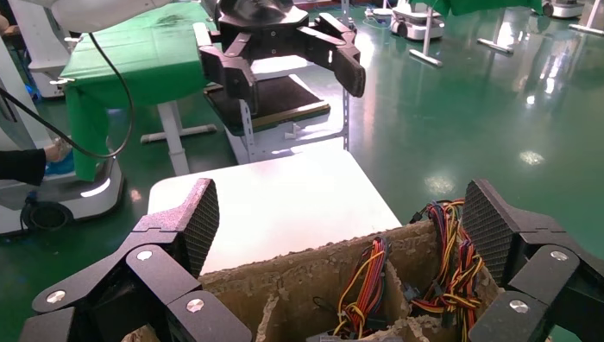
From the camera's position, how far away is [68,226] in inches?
76.64

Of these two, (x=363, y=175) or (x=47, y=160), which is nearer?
(x=363, y=175)

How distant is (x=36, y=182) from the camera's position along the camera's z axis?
1.700 metres

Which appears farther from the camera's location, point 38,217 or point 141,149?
point 141,149

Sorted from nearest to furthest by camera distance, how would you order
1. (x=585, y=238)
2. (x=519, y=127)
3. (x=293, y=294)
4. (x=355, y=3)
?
(x=293, y=294), (x=585, y=238), (x=519, y=127), (x=355, y=3)

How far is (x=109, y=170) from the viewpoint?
6.457 feet

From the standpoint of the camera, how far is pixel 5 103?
1632 millimetres

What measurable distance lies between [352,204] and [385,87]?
7.681 feet

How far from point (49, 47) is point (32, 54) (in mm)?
153

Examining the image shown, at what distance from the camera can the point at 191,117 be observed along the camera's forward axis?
282.5 cm

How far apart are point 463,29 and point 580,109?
2.207 meters

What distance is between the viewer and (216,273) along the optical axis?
43.9cm

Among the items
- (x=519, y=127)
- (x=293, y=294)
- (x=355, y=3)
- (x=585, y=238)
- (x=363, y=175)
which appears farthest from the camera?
(x=355, y=3)

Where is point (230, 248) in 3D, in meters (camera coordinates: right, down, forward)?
(-0.161, 0.175, 0.862)

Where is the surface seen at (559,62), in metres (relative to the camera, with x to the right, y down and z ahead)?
(2.395, -1.008, 3.374)

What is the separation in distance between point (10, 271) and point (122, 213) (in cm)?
51.1

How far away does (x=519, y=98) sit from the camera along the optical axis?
280.8 centimetres

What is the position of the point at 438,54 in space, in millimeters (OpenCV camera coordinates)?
(1375, -1168, 3713)

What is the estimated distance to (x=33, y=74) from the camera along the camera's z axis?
3145 millimetres

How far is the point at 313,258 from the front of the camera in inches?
18.01

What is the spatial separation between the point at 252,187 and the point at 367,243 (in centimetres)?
61.7

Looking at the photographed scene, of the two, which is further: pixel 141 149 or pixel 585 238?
pixel 141 149

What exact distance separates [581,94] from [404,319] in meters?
3.249
